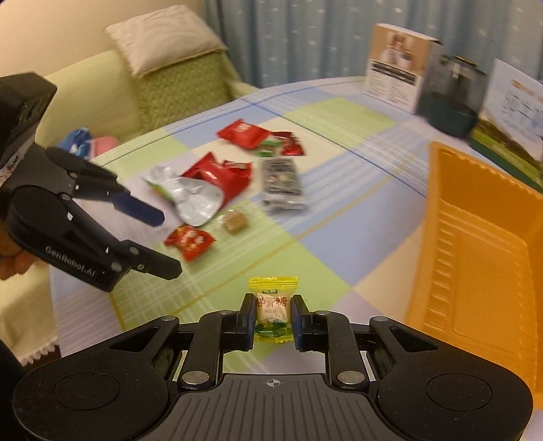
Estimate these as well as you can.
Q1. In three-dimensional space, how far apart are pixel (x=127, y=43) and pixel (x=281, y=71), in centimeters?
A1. 69.2 centimeters

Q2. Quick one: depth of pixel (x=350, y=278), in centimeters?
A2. 21.7 centimeters

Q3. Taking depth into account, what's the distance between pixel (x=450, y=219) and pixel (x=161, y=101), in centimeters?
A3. 107.0 centimeters

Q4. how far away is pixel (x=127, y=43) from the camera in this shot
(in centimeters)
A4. 80.3 centimeters

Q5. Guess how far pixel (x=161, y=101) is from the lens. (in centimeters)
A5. 94.8 centimeters

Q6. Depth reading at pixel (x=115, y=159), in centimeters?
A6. 36.8 centimeters

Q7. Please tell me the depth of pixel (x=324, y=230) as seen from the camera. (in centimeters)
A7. 25.7 centimeters

